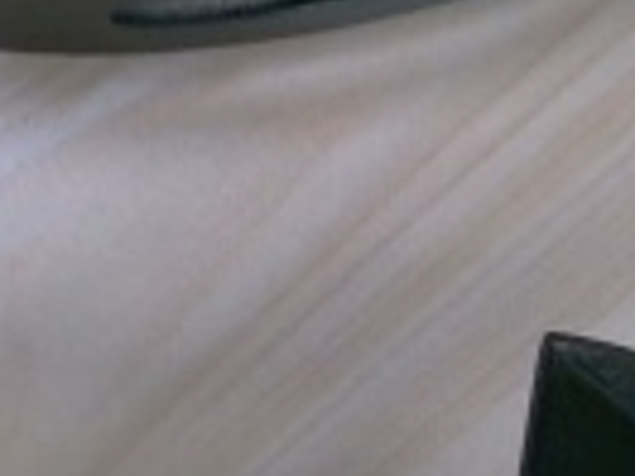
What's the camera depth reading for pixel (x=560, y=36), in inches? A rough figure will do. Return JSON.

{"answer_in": 7}

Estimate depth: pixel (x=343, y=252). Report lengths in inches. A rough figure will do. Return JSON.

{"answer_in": 7}

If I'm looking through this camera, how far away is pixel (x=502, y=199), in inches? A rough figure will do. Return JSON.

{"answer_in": 7}

